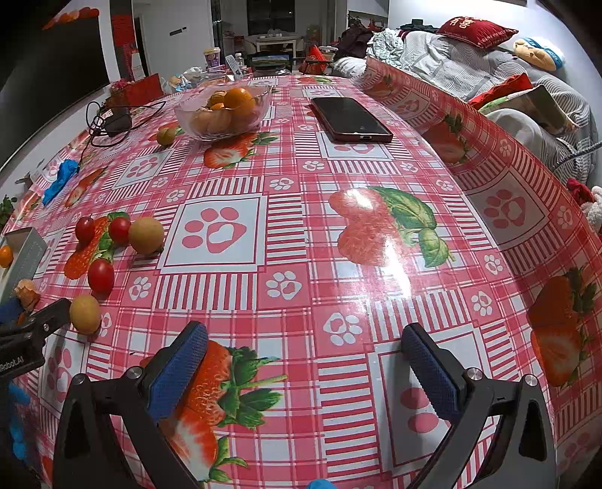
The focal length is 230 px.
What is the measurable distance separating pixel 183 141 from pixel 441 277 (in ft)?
1.049

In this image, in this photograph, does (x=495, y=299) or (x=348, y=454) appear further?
(x=495, y=299)

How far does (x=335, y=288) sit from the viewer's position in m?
0.126

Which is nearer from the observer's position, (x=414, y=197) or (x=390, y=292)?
(x=390, y=292)

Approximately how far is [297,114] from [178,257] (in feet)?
0.855

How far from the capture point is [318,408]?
9.0 centimetres

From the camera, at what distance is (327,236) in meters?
0.149

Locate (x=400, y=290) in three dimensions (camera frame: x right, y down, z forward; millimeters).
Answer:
(56, 19, 125)

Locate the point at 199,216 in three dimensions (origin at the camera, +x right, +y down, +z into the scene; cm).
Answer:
(-7.8, -3.1, 16.1)

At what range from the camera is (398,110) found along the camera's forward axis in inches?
11.70

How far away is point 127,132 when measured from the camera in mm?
316

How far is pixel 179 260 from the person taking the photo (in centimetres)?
13.7

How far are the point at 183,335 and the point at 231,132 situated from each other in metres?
0.227

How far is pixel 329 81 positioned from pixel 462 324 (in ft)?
1.866

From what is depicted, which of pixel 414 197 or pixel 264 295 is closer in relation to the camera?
pixel 264 295

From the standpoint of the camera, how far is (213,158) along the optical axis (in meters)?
0.212

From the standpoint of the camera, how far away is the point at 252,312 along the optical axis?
11.8cm

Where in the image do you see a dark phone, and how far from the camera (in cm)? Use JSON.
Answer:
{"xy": [350, 119], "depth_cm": 25.1}
